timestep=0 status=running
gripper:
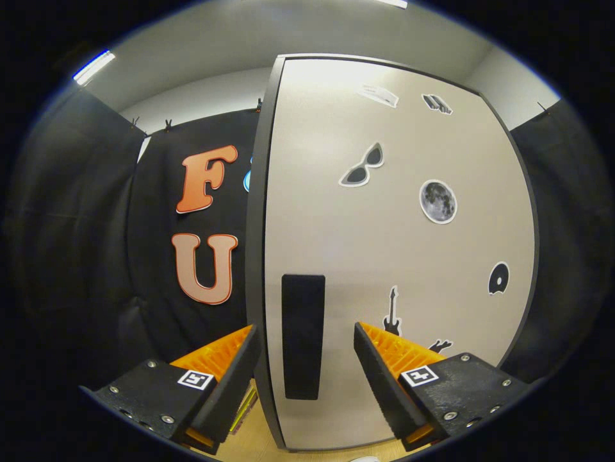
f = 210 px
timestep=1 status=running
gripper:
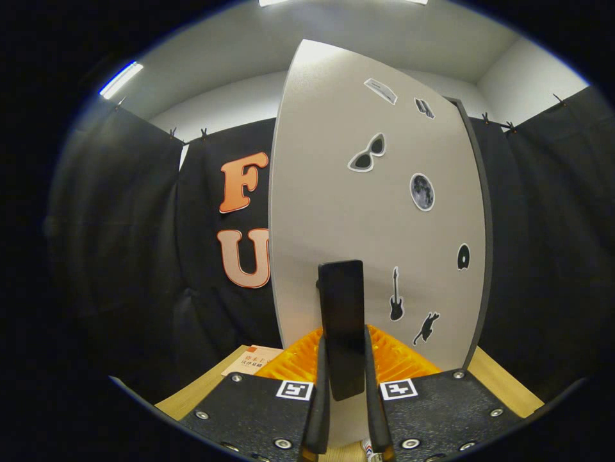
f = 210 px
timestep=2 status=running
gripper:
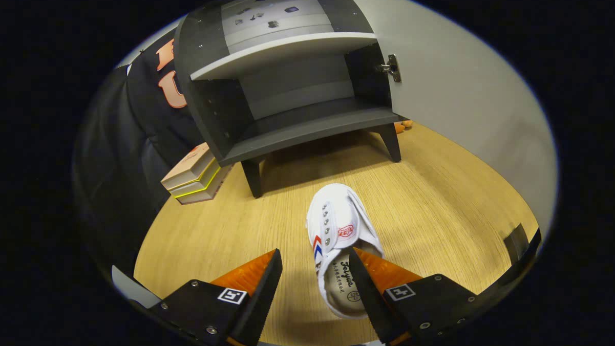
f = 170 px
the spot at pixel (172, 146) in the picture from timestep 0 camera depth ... 78.4 cm
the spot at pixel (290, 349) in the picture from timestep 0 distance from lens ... 13.9 cm
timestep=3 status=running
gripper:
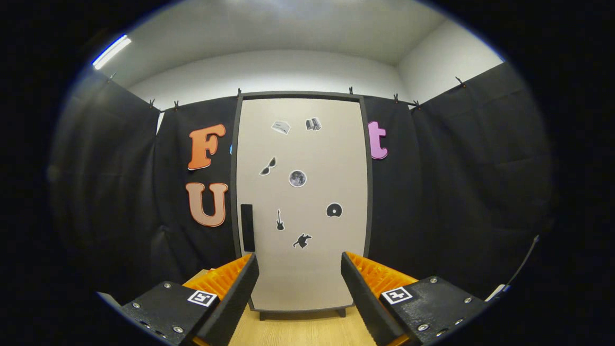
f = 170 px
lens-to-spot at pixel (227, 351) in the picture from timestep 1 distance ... 87.6 cm
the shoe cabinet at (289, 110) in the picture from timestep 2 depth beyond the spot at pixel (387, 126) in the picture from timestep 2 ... 17.2 cm
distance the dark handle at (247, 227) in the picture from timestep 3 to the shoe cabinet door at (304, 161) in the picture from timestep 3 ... 23.5 cm
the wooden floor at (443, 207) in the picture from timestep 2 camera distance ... 19.4 cm
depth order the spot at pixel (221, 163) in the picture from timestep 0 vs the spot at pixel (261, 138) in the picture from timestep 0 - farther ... The spot at pixel (221, 163) in the picture from timestep 0
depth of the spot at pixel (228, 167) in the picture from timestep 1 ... 94.1 cm
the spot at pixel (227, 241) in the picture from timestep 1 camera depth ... 89.2 cm
